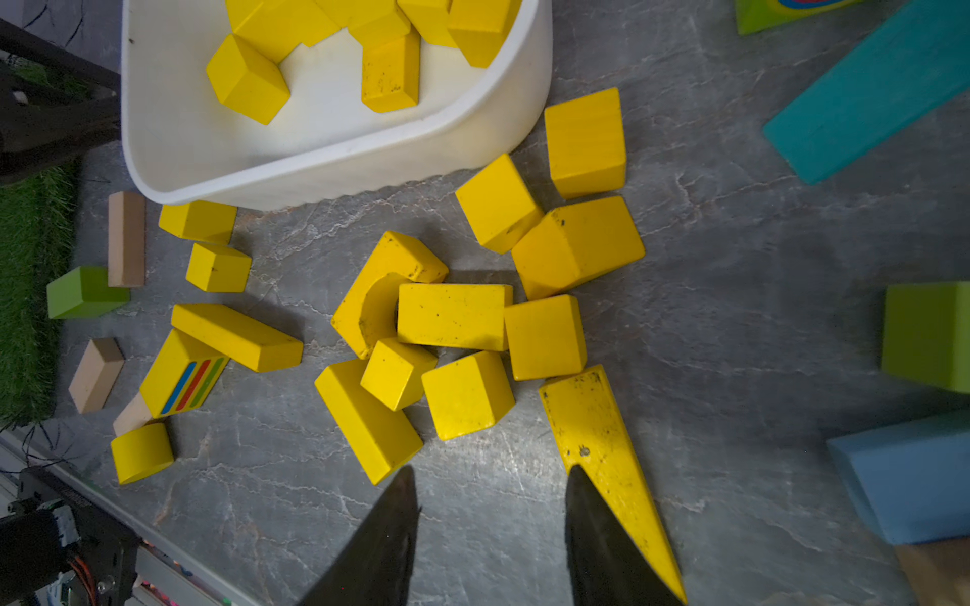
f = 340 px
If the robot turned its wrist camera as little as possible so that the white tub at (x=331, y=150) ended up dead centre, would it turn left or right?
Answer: left
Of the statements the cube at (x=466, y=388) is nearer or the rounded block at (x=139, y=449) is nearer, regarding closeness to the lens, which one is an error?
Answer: the rounded block is nearer
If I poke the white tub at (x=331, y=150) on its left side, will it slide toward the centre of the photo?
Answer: yes
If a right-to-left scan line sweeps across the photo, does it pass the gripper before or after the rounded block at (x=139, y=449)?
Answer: before
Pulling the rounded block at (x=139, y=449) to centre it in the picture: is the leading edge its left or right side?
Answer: right
